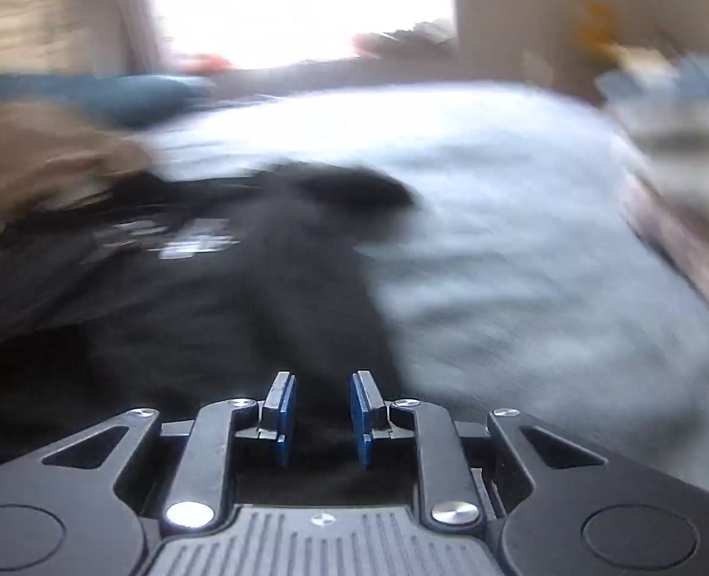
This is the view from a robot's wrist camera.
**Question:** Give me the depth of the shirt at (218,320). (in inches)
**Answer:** The shirt at (218,320) lies at roughly 10.3 inches from the camera.

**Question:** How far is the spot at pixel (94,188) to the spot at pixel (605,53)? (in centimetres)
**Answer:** The spot at pixel (94,188) and the spot at pixel (605,53) are 211.0 centimetres apart.

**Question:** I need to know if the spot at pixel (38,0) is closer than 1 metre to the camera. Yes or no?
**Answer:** no

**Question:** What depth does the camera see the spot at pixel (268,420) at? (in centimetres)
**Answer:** In this image, the depth of the spot at pixel (268,420) is roughly 9.8 centimetres.

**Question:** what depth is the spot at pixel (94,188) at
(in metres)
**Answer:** The spot at pixel (94,188) is at a depth of 0.643 metres.

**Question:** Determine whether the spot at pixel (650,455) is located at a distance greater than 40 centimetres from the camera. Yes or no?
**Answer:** no

